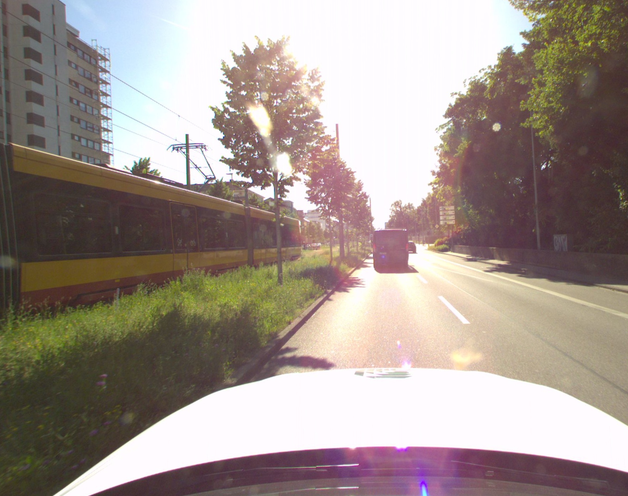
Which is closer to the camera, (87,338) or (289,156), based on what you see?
(87,338)

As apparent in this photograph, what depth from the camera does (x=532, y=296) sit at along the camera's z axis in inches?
320

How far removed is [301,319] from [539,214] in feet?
49.5

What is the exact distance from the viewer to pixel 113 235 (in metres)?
9.73

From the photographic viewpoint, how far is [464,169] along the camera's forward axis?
2193cm

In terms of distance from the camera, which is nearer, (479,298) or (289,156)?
(479,298)

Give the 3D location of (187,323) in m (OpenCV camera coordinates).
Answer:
(-1.92, 1.17, 5.98)

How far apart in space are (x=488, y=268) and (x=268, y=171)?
40.0ft

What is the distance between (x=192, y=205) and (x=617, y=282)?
1379 centimetres

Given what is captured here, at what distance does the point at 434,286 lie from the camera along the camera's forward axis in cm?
1049

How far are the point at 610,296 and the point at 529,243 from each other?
1306cm

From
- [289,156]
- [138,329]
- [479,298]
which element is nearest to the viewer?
[138,329]

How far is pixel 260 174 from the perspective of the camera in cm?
1132

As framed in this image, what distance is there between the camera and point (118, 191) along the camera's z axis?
31.1ft

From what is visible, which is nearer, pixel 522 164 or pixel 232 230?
pixel 232 230

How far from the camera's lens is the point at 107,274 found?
9.00 m

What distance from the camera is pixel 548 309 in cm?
656

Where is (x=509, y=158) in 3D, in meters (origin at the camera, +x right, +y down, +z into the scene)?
(11.46, -5.19, 18.30)

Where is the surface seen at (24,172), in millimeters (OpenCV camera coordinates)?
(-5068, -1352, 7267)

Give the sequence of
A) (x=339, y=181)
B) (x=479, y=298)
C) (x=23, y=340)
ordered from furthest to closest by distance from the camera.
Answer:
(x=339, y=181) > (x=479, y=298) > (x=23, y=340)

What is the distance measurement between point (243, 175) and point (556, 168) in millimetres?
13957

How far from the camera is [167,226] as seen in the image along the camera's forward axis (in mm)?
12424

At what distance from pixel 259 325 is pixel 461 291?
21.2 feet
